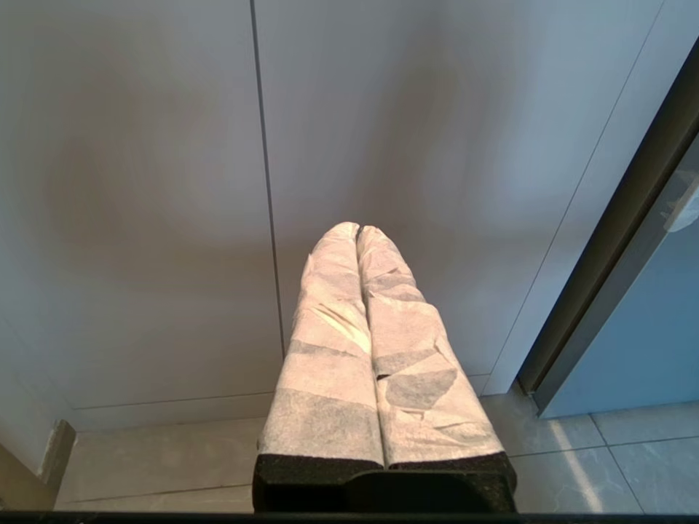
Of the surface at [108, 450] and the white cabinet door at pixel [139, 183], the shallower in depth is the white cabinet door at pixel [139, 183].
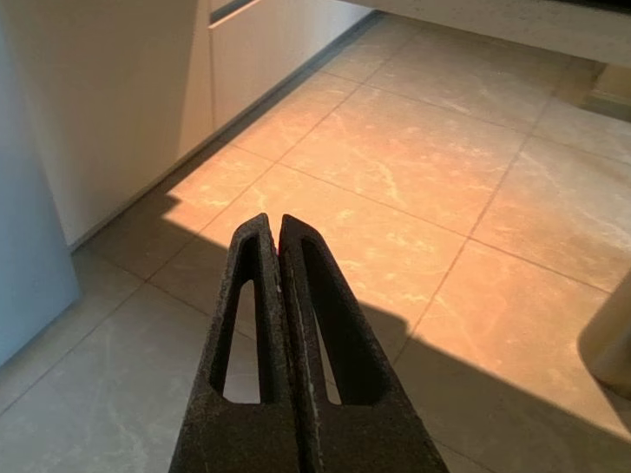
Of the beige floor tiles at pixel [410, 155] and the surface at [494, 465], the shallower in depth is the surface at [494, 465].
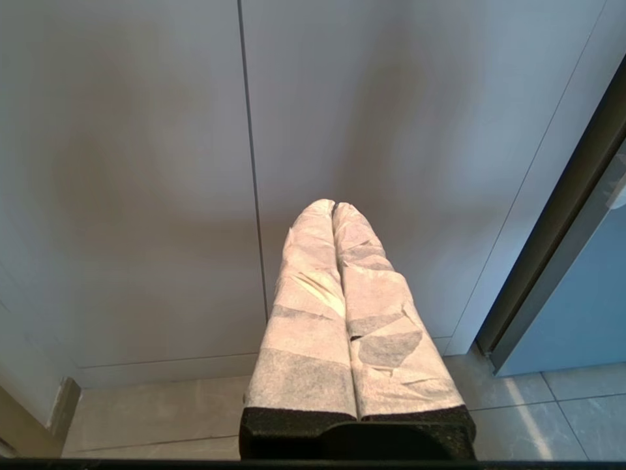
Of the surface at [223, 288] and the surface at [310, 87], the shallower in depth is the surface at [310, 87].
